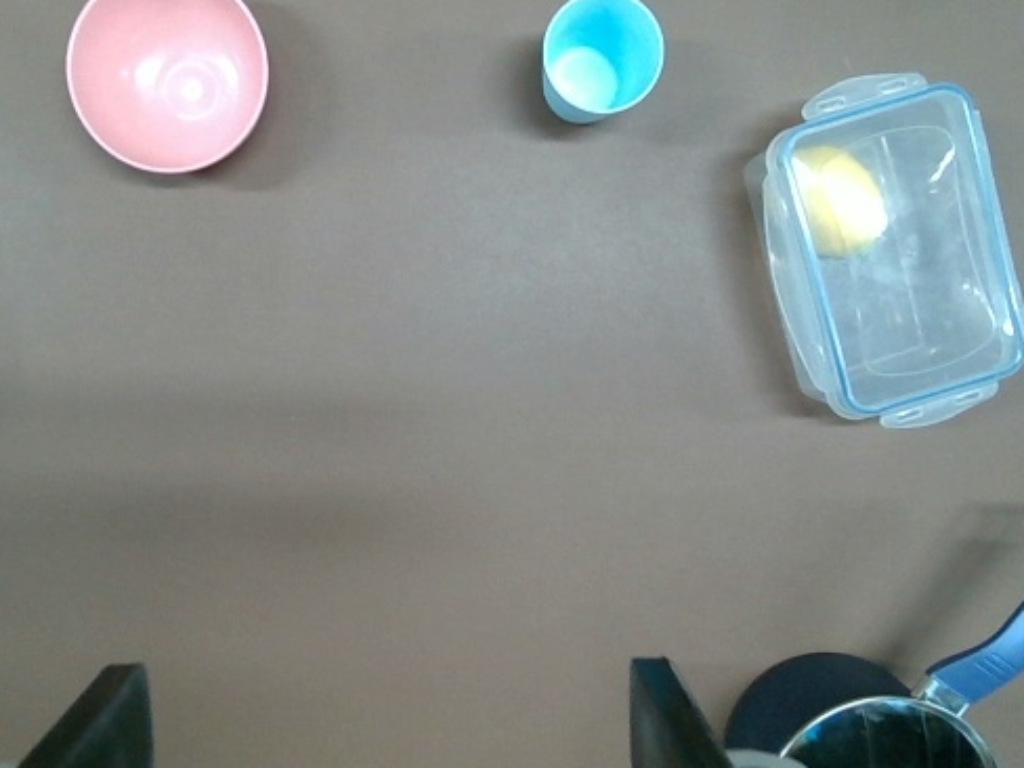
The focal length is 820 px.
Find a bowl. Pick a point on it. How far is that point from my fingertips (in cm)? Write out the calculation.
Where the fingertips would meet: at (394, 670), depth ~ 16.4 cm
Bowl: at (164, 57), depth ~ 56.7 cm
Ahead = object depth - fingertip depth = 56.7 - 16.4 = 40.3 cm
Right of the fingertips ~ -18.8 cm
Down from the fingertips ~ -28.2 cm
Straight-line distance = sqrt(ahead**2 + right**2 + down**2) = sqrt(40.3**2 + (-18.8)**2 + (-28.2)**2) = 52.7 cm
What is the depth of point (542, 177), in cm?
59.0
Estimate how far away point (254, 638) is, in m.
0.623
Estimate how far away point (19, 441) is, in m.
0.608
